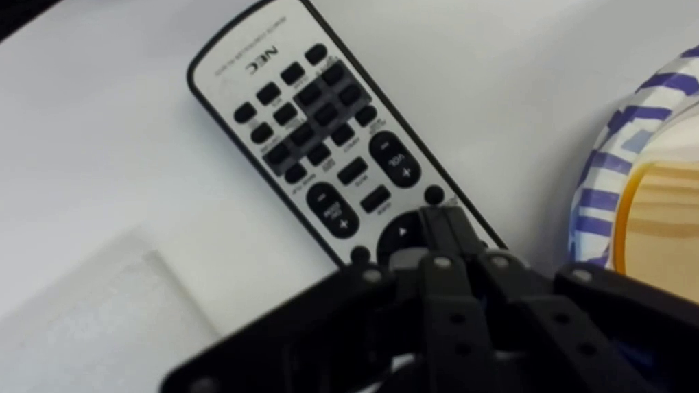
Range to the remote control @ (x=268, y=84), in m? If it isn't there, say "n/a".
The z-distance from the camera to the remote control @ (x=268, y=84) is 0.170 m.

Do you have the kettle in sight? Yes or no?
No

